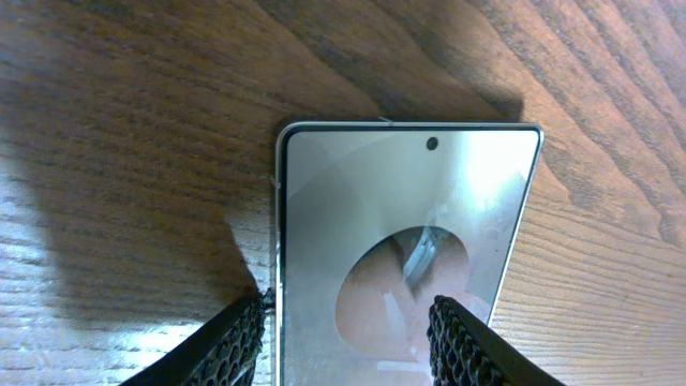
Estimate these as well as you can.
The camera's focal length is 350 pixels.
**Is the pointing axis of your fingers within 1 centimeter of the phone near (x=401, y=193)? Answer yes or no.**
no

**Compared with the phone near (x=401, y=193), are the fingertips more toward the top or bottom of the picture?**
The fingertips are nearer the bottom of the picture than the phone near (x=401, y=193).

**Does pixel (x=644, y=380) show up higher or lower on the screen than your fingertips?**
In the image, pixel (x=644, y=380) appears lower than the fingertips.

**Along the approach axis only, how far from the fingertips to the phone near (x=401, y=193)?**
The approach-axis offset between the TCP and the phone near (x=401, y=193) is 15 millimeters.

